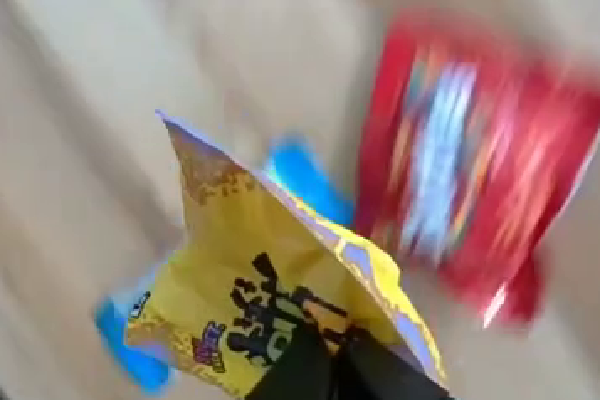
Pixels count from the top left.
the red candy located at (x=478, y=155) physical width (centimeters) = 6.6
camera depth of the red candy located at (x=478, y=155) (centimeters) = 16.4
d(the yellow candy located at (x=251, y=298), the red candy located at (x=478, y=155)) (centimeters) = 9.4
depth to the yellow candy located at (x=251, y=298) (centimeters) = 10.6
